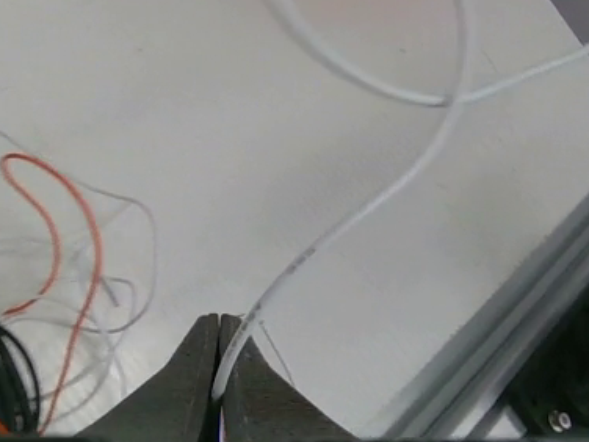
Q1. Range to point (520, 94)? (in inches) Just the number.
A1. 21.6

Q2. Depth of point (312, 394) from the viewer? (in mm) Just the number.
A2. 347

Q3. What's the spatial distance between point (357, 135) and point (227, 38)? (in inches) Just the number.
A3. 4.3

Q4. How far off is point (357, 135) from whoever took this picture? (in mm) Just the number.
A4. 436

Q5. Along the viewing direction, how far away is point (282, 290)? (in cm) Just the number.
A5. 35.9

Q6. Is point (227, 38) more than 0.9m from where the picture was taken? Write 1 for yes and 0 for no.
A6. 0

